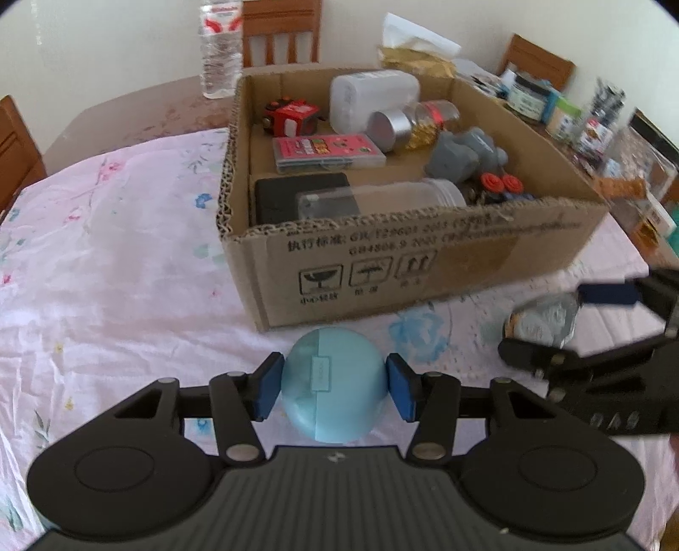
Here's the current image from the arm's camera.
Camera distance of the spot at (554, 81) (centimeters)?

83.6 cm

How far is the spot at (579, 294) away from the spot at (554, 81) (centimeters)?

126.3 cm

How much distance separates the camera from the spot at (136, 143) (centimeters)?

30.5 cm

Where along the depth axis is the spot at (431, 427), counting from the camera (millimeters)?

69 mm

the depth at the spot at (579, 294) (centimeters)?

18.0 cm

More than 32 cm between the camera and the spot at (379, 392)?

No

